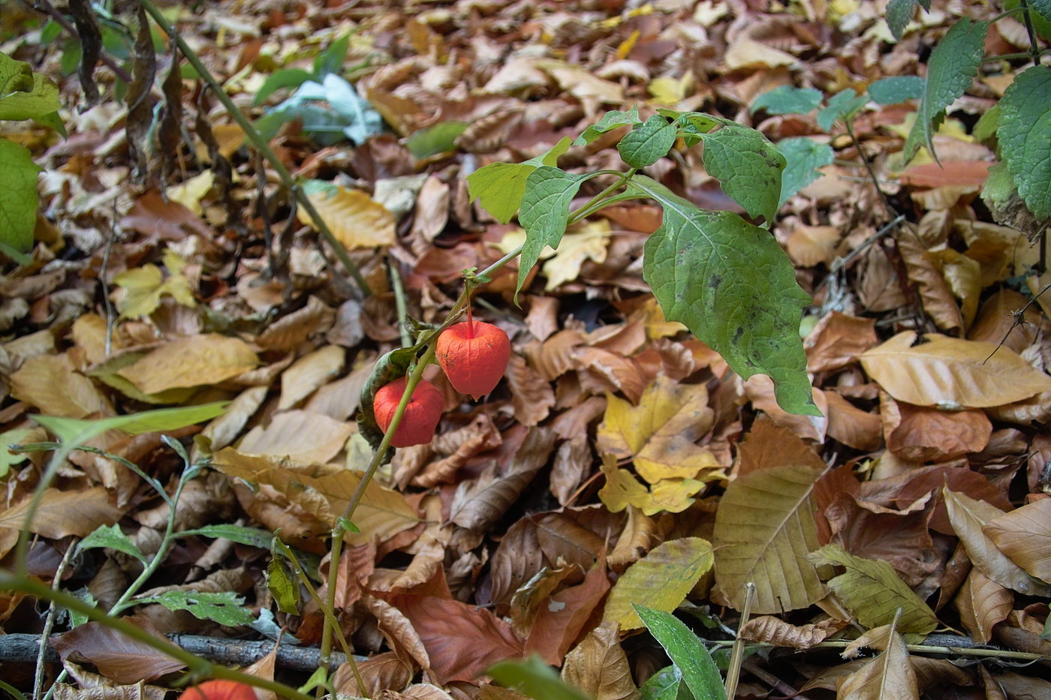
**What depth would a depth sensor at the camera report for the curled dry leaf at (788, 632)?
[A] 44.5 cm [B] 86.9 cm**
[A] 44.5 cm

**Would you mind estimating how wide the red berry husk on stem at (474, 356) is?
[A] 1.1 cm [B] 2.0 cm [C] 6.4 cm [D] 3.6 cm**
[D] 3.6 cm

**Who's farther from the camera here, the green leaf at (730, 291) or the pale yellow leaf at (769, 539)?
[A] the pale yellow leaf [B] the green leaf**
[A] the pale yellow leaf

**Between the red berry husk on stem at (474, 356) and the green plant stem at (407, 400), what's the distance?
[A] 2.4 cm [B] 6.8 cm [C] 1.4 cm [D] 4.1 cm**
[D] 4.1 cm

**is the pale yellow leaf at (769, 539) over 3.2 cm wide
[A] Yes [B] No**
[A] Yes

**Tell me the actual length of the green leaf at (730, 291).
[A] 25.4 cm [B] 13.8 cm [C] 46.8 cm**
[B] 13.8 cm

